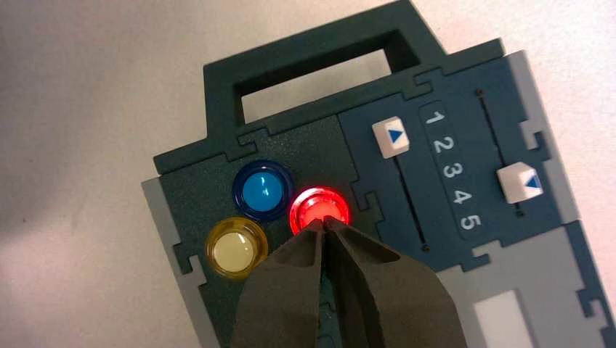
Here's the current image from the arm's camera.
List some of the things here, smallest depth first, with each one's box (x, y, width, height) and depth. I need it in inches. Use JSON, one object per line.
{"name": "blue push button", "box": [243, 172, 40, 40], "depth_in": 6.1}
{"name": "yellow push button", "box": [206, 217, 63, 62], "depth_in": 6.1}
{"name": "red push button", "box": [289, 187, 61, 48], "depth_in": 6.2}
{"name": "puzzle-piece control panel", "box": [143, 1, 473, 347], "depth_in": 6.5}

